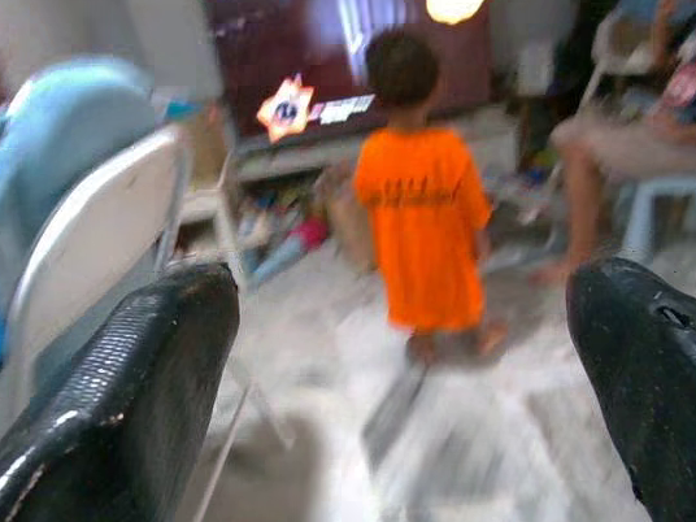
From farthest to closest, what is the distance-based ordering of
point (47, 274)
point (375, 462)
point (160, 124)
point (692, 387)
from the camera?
1. point (375, 462)
2. point (160, 124)
3. point (47, 274)
4. point (692, 387)

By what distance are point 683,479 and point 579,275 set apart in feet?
0.132

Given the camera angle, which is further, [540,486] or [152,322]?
[540,486]

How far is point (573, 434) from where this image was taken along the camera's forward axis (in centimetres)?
108.6

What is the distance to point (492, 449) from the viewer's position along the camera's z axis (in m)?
1.087

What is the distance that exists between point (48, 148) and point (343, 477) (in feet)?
2.705

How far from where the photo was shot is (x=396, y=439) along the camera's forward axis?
3.780 ft

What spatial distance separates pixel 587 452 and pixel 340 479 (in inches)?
19.63

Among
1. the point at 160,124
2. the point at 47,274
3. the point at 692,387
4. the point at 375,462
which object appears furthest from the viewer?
the point at 375,462

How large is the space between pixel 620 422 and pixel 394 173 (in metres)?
1.085

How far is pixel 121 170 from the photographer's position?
2.088ft

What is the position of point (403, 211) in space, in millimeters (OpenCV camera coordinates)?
(122, -111, 1168)

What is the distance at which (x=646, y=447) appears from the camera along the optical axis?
0.247 feet

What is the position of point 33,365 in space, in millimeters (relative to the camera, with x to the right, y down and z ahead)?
(-351, 117, 602)

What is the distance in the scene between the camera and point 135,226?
2.450 feet

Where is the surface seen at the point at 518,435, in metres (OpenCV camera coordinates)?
(0.360, 0.369, 1.109)

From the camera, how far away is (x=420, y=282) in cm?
121.6

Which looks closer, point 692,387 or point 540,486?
point 692,387

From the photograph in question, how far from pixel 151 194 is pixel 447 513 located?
76.3 centimetres

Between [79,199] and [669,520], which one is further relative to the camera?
[79,199]

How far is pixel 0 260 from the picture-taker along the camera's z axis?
0.576m

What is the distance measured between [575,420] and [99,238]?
3.248 feet

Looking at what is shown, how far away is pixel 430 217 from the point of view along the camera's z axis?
1151 mm
